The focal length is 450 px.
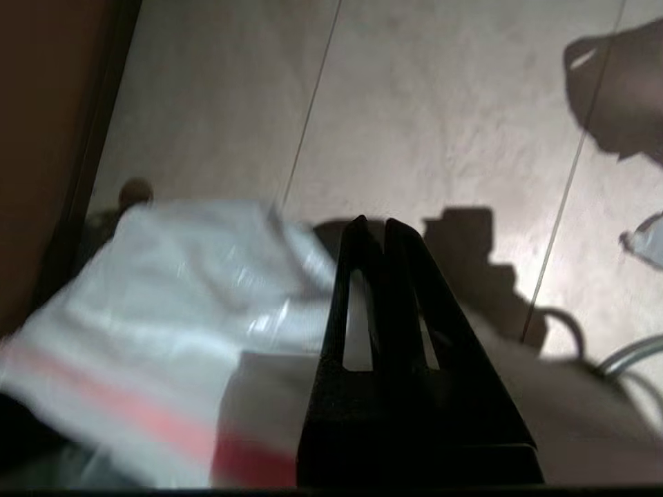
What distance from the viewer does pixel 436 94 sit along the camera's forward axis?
498 millimetres

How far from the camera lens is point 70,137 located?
24.56 inches

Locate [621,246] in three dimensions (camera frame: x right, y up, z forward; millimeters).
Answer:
(284, 2, 422)

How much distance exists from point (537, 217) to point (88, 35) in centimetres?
61.6

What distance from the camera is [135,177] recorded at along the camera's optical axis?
63.8 centimetres

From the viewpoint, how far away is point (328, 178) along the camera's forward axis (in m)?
0.537

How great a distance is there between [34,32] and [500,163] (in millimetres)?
571

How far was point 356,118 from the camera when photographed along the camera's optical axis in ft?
1.738

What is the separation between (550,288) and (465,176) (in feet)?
0.477

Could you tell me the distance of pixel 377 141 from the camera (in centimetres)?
51.8

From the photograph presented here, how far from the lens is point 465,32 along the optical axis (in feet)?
1.617

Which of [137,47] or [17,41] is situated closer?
[17,41]

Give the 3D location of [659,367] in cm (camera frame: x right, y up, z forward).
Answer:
(31.2, -11.3, 40.8)

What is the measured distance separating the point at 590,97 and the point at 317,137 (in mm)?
299

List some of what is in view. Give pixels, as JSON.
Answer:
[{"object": "film", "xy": [179, 290]}]

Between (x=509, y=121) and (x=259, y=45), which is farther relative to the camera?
(x=259, y=45)

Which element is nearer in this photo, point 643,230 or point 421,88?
point 643,230

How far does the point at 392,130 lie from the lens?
512 mm
